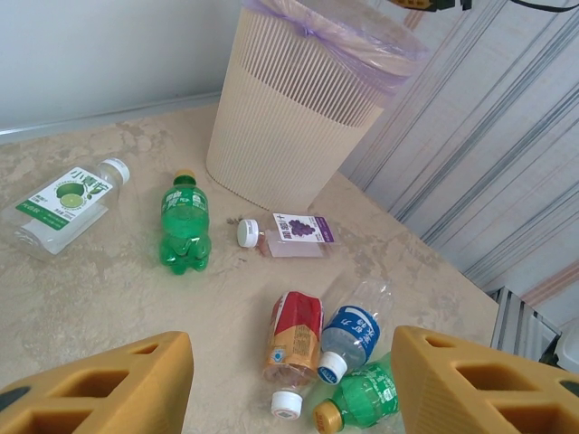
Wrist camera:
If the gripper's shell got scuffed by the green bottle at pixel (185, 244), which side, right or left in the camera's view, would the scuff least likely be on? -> Right.
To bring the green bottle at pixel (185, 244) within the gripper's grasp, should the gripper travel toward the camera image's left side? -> Yes.
